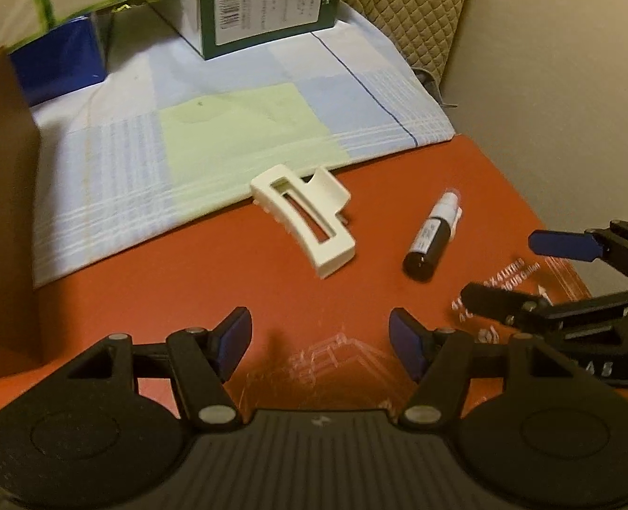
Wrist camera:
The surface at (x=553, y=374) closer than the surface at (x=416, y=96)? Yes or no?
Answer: yes
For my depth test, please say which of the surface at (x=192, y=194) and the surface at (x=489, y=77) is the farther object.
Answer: the surface at (x=489, y=77)
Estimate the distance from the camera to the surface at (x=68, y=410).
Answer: 2.1 inches
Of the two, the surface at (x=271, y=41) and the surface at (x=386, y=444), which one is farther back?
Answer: the surface at (x=271, y=41)
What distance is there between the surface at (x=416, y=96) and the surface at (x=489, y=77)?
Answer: 21.6 inches
